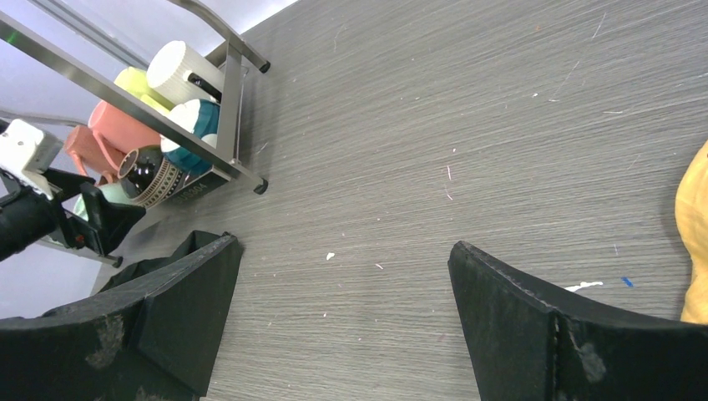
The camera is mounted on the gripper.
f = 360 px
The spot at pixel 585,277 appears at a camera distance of 25.5 centimeters.
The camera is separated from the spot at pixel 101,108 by 59.8 centimeters.
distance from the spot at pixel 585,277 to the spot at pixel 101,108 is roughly 71.1 centimeters
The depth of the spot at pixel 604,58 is 30.9 centimeters.
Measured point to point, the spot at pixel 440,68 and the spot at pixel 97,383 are 42.3 centimeters apart.
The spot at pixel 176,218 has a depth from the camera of 62.1 centimeters.
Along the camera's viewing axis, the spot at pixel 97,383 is 6.7 centimeters out.
